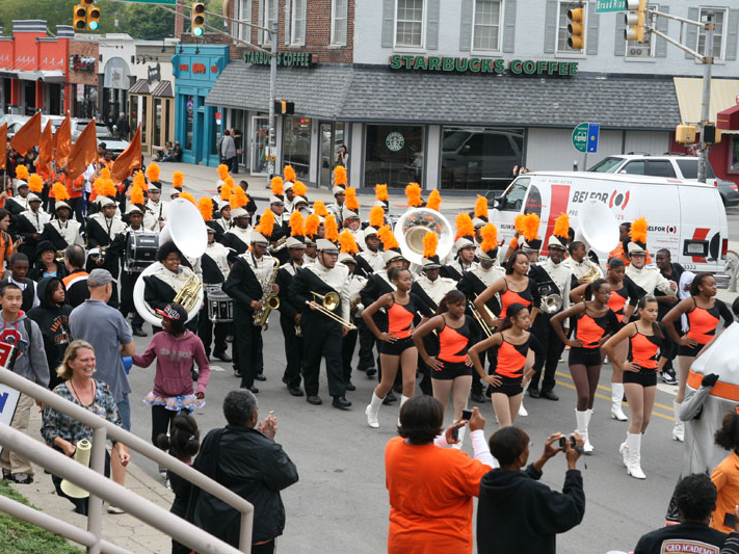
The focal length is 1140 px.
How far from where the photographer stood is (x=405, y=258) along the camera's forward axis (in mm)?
13098

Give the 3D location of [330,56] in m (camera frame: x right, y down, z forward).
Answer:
(-1.34, -7.50, 38.98)

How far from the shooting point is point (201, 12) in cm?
2943

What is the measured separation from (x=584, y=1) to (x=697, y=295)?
29.2 m

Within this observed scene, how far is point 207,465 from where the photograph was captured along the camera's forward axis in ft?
20.4

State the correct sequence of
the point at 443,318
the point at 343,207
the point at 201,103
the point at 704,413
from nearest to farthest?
1. the point at 704,413
2. the point at 443,318
3. the point at 343,207
4. the point at 201,103

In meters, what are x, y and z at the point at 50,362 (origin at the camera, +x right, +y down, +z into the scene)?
(-2.65, 0.71, 9.52)

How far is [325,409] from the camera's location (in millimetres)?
12716

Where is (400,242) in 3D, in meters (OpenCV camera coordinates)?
(0.37, -0.40, 13.50)

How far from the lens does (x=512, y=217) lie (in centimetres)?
2048

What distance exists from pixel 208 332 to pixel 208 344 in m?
0.24

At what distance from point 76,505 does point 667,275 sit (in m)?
8.90

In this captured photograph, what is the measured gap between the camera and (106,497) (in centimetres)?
362

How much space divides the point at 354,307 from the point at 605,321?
3346 millimetres

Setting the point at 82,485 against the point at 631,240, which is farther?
the point at 631,240

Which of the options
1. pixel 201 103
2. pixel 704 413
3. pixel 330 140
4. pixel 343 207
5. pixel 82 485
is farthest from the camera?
pixel 201 103

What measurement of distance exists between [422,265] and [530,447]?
266cm

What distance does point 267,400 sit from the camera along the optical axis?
12949mm

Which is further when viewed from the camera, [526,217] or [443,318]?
[526,217]

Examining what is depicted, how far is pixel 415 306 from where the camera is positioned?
1187cm

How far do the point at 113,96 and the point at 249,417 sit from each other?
185 feet

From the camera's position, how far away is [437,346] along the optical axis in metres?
11.8

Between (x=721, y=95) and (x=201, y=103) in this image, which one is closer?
(x=721, y=95)
